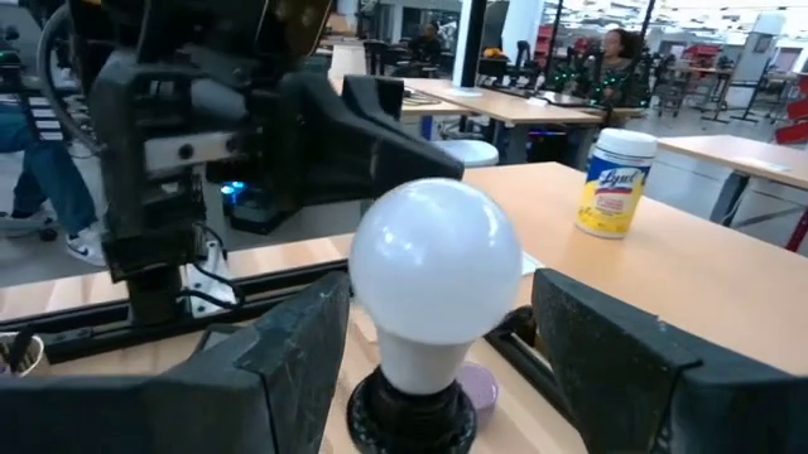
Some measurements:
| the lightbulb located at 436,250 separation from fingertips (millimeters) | 16 |
